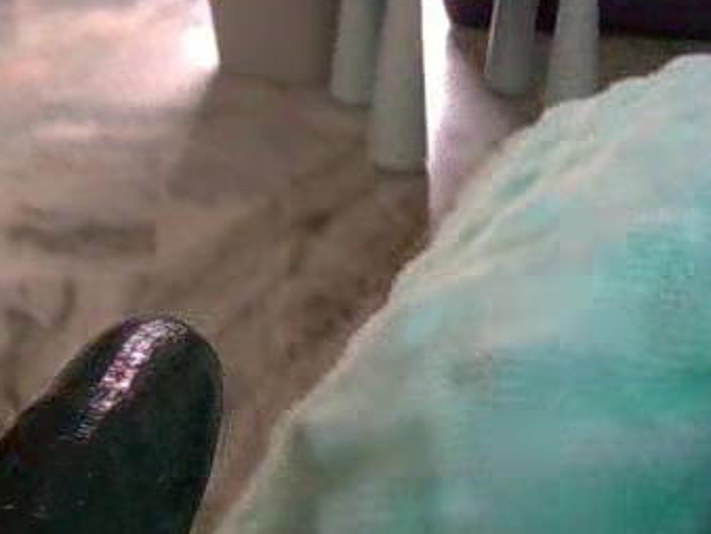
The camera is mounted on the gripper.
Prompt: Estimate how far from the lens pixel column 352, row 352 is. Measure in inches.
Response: 4.3 in

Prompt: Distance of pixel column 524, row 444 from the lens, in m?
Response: 0.082 m

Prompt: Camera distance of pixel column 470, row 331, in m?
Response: 0.090 m

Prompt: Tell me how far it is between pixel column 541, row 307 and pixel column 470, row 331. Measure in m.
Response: 0.008 m

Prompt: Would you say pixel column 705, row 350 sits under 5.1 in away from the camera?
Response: yes

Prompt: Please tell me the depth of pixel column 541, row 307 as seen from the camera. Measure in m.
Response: 0.086 m

